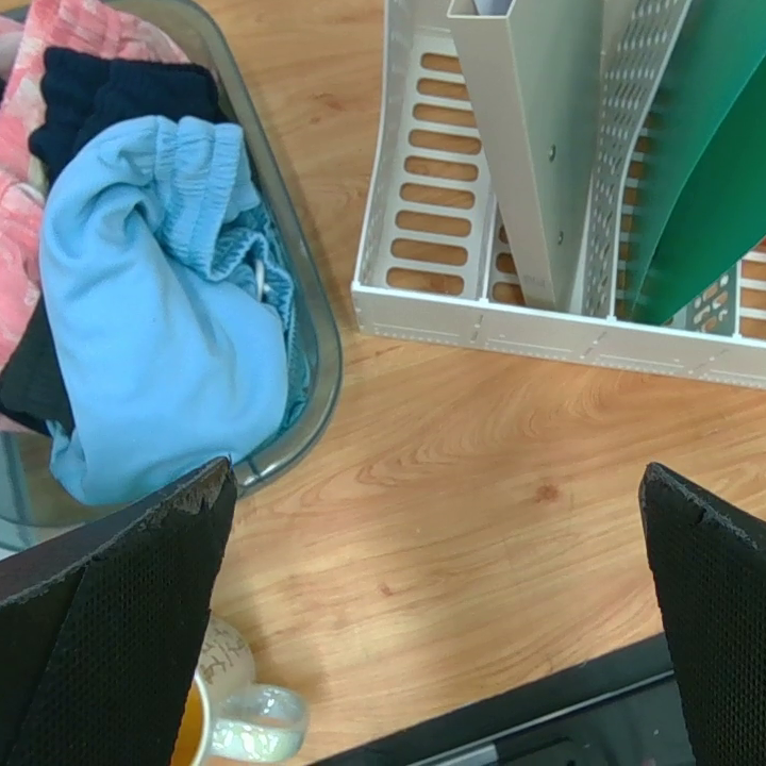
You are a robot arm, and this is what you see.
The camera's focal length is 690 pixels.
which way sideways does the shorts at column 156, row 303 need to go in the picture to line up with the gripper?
Right

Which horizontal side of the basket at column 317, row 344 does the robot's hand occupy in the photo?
Right

